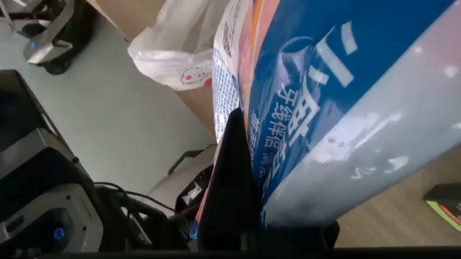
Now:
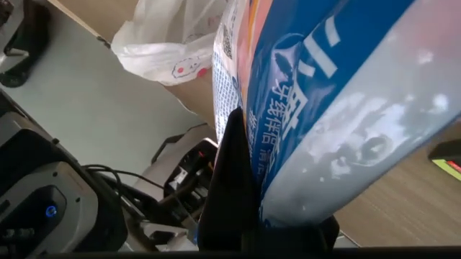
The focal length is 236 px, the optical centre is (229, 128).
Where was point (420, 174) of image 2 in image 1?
[411, 213]
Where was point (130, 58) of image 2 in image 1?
[143, 62]
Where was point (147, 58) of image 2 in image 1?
[158, 63]
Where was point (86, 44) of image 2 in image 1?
[123, 43]
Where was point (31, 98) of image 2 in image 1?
[67, 89]
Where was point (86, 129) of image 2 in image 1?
[110, 121]
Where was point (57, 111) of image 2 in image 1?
[88, 101]
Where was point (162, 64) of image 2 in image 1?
[171, 70]
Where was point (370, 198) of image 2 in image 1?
[354, 229]
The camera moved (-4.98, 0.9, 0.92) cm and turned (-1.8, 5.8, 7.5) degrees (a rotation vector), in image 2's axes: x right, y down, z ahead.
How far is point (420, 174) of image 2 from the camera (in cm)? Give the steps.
Same point in image 1: (411, 213)
Lens distortion: small
With the camera's turn undone = (411, 213) rotated by (1.8, -5.8, -7.5) degrees = (382, 178)
Parallax in x = 382 − 420 = -38 px
Pixels from centre = 382 − 229 = 153 px
Depth = (focal length × move right − pixels from centre × move ahead) / parallax = (236 × (-4.98) − 153 × 0.92) / (-38) = (-1175.28 − 140.76) / (-38) = -1316.04 / (-38) = 34.6 cm
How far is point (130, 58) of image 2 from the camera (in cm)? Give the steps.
Same point in image 1: (143, 62)
Lens distortion: small
With the camera's turn undone = (143, 62) rotated by (1.8, -5.8, -7.5) degrees = (105, 65)
Parallax in x = 105 − 130 = -25 px
Pixels from centre = 105 − 229 = -124 px
Depth = (focal length × move right − pixels from centre × move ahead) / parallax = (236 × (-4.98) − (-124) × 0.92) / (-25) = (-1175.28 − (-114.08)) / (-25) = -1061.2 / (-25) = 42.4 cm
